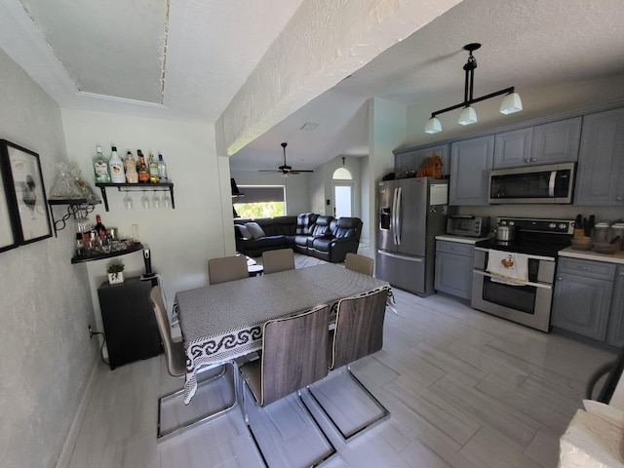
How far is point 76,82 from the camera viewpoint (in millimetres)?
1750

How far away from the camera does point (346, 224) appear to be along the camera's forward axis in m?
5.83

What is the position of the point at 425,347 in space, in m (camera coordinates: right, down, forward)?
(1.10, 1.10, 2.50)

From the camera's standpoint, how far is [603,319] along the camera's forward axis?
230cm

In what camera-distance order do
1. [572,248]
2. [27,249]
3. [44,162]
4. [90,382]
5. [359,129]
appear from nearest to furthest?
[27,249] → [44,162] → [90,382] → [572,248] → [359,129]

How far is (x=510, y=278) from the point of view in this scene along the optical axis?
2775 millimetres

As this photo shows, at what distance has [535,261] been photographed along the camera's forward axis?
2.61 metres

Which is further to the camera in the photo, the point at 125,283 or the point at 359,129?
the point at 359,129

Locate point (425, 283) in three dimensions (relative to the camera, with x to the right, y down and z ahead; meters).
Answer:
(1.57, 0.68, 3.56)

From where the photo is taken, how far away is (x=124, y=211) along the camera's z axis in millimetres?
2459

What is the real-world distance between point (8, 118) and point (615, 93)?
473cm

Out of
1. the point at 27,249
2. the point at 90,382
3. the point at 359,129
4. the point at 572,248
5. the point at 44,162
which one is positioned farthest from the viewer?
the point at 359,129

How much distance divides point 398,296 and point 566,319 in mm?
1724

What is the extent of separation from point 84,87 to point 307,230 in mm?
5404

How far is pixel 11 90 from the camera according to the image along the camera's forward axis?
4.58 feet

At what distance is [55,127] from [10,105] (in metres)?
0.71

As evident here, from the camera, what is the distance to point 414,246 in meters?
3.54

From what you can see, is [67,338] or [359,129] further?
[359,129]

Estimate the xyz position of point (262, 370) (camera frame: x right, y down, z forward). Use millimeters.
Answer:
(-267, 742, 1390)

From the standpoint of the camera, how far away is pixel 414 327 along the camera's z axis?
9.45 feet

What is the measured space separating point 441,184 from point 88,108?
3916 mm

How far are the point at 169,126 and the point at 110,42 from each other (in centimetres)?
132
